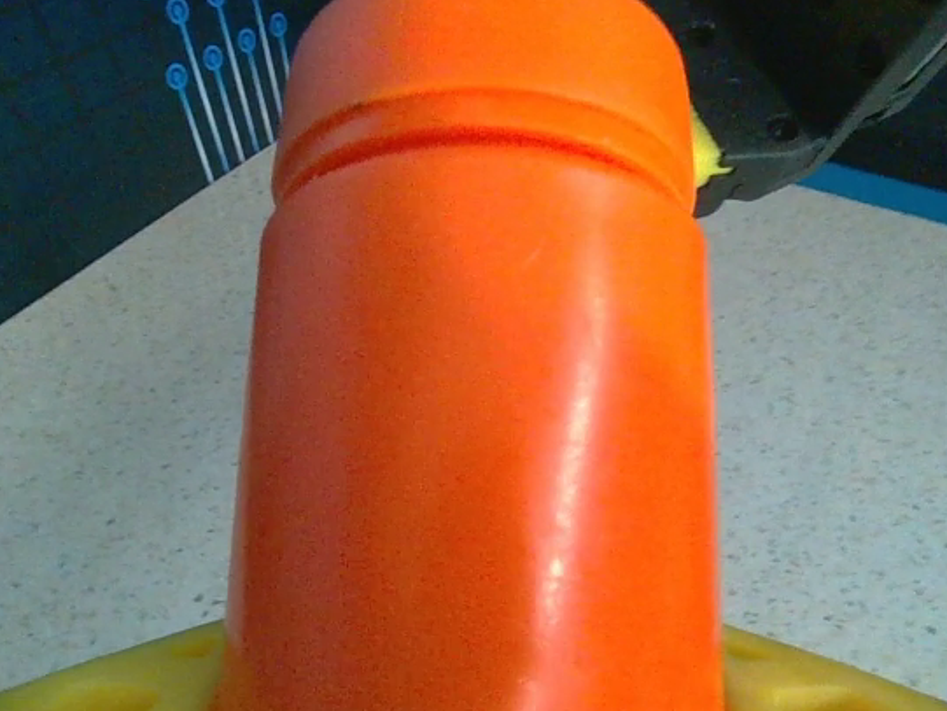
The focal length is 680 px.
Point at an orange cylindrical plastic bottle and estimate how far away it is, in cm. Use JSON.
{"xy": [473, 624], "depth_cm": 5.5}
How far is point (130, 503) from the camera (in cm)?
35.5
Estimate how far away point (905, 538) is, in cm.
33.1
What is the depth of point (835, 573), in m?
0.320
